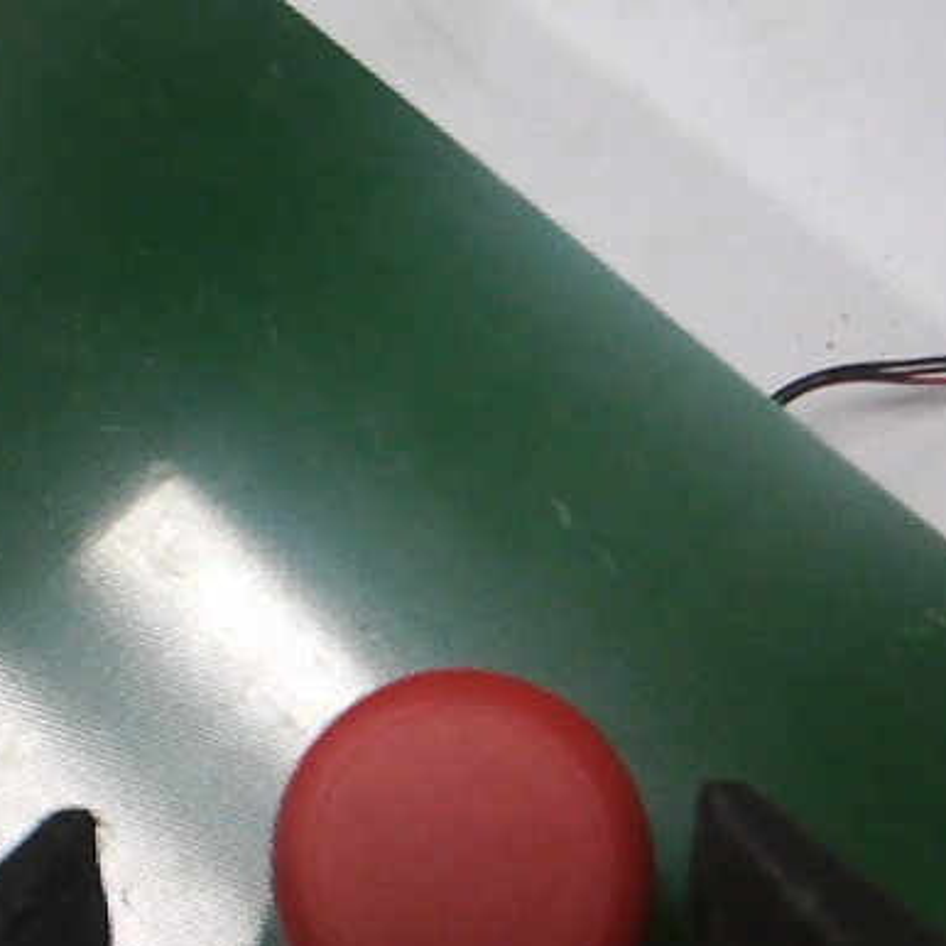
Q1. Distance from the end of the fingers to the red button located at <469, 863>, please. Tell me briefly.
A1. The red button located at <469, 863> lies roughly 0.6 centimetres from the fingertips.

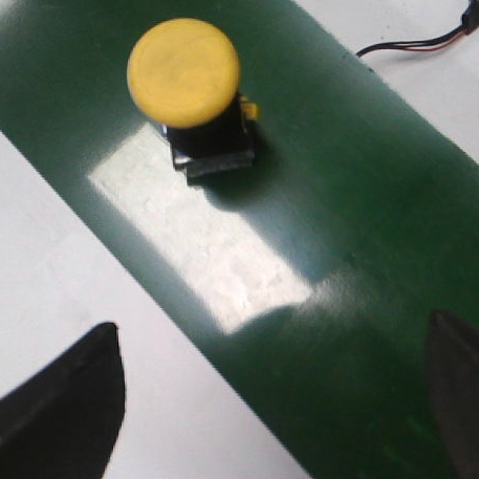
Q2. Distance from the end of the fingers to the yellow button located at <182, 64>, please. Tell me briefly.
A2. The yellow button located at <182, 64> lies roughly 9.4 centimetres from the fingertips.

